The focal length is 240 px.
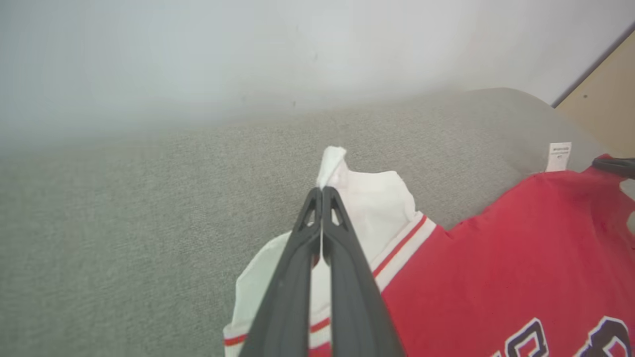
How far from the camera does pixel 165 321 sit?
0.428 feet

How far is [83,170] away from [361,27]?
16.89 inches

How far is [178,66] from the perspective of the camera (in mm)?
312

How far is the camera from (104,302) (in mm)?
129

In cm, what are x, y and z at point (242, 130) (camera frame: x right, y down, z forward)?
(-8.0, -6.2, 25.4)

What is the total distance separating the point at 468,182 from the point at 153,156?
0.31 metres

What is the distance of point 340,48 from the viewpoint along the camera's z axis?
0.41 meters

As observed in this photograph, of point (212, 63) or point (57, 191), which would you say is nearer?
point (57, 191)

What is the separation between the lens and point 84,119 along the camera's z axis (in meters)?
0.30

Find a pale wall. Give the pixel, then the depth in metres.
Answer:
(247, 49), 0.340 metres

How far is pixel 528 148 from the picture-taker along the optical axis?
0.34m

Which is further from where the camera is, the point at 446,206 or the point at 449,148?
the point at 449,148

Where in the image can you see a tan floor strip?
(605, 94)

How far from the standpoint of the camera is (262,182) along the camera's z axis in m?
0.20

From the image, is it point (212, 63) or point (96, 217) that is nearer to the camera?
point (96, 217)

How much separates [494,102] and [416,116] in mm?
229

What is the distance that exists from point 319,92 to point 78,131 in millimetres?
376

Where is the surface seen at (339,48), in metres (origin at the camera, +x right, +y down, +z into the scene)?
(0.037, -0.243, 0.413)

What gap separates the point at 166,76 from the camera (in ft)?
1.03
